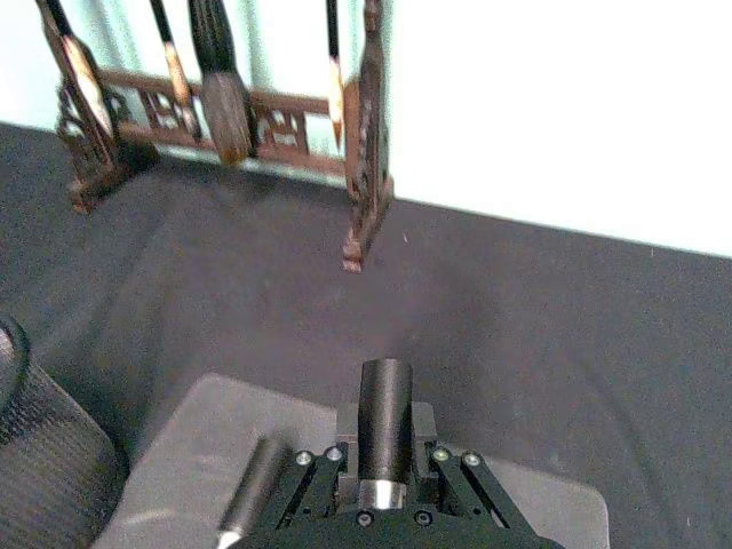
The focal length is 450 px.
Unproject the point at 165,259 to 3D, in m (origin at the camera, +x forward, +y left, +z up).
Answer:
(0.352, 0.155, 0.012)

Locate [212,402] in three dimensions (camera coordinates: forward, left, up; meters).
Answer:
(0.261, 0.088, -0.074)

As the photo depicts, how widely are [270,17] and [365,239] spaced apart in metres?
0.182

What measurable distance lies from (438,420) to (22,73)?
1.805ft

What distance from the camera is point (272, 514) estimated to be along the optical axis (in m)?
0.112

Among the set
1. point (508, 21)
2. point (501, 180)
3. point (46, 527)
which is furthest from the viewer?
point (501, 180)

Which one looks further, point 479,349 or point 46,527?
point 479,349

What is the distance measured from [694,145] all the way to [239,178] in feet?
1.193

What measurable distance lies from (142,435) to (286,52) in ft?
0.949

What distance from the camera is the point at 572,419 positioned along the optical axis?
0.817ft

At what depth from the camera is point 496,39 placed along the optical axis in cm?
29.3

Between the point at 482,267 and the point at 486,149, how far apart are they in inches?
3.60

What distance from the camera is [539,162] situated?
0.340 m

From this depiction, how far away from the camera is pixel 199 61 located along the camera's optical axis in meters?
0.286

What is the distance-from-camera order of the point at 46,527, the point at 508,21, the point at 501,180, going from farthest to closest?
the point at 501,180
the point at 508,21
the point at 46,527

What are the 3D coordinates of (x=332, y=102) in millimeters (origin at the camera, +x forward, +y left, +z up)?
(293, 20, 112)

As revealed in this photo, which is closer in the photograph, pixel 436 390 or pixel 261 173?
pixel 436 390

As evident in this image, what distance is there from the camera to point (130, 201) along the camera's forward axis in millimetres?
408

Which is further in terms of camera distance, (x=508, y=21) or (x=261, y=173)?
(x=261, y=173)

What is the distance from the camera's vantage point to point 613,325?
0.295 meters

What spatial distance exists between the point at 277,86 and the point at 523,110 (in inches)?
7.76

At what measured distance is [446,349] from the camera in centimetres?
28.5

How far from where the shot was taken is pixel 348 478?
5.12 inches
